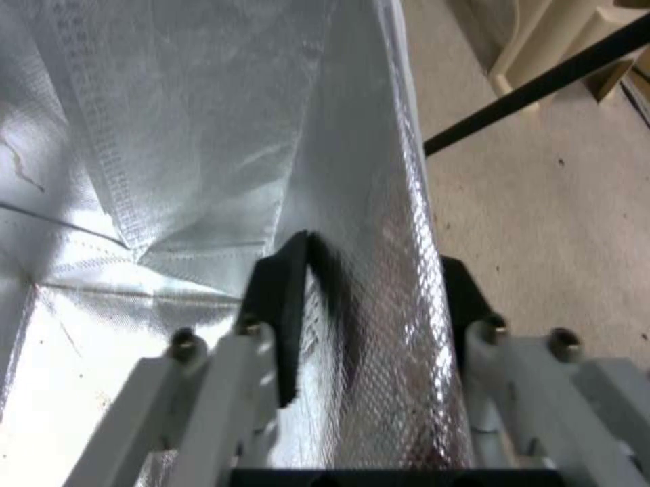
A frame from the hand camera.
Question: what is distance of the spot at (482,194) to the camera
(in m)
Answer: 0.444

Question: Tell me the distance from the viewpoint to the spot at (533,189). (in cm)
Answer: 48.2

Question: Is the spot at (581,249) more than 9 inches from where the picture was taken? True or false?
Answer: true

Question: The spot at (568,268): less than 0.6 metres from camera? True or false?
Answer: true

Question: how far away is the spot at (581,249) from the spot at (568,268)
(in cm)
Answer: 4.7

